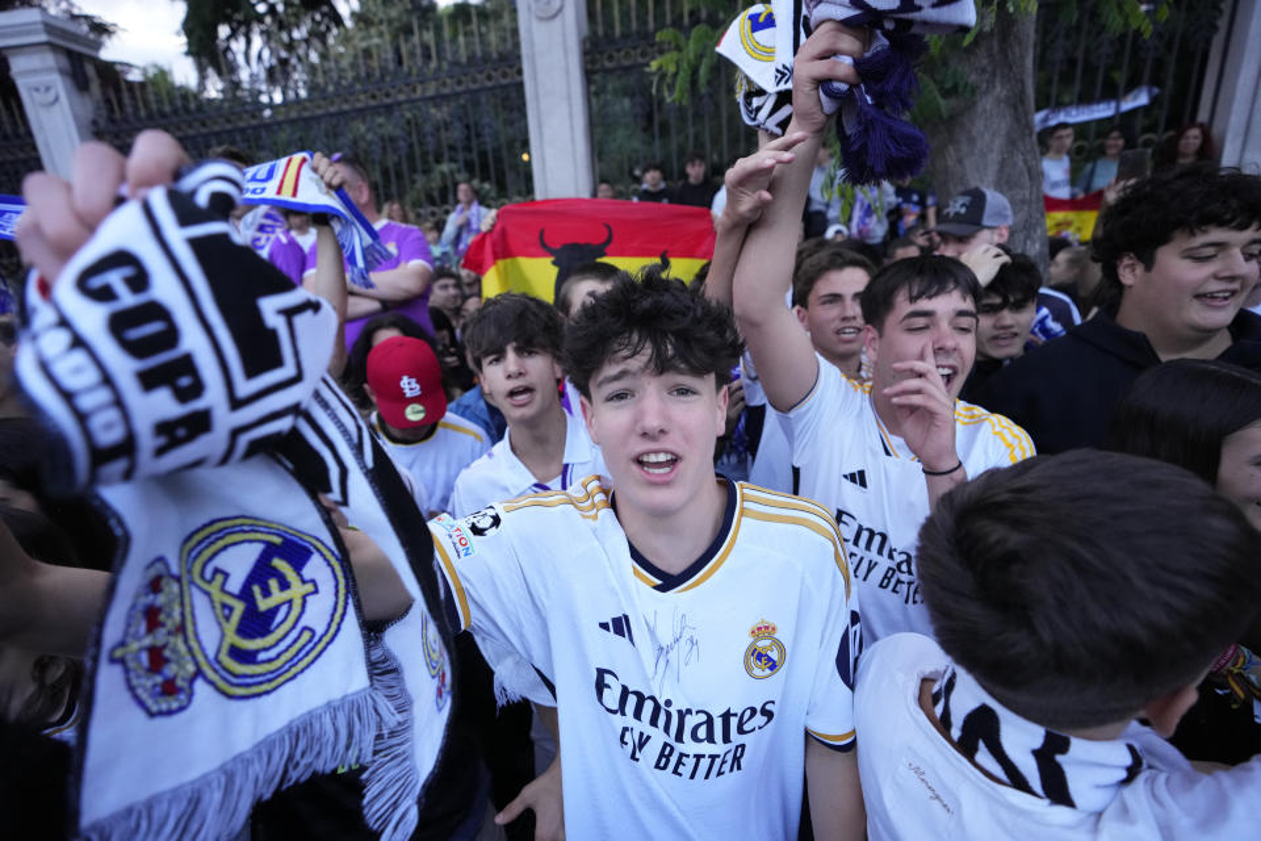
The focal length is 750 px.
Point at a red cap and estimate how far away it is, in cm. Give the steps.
Pixel: (406, 383)
Edges: (389, 338), (423, 425)
Apparent span = sqrt((423 - 389)^2 + (425 - 338)^2) = 93 px
Physical span ≈ 17.7 cm
Distance = focal length * physical span / apparent span = 750 * 17.7 / 93 = 142.7 cm
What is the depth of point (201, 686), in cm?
46.0
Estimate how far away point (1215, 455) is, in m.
0.863
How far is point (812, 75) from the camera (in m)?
0.779
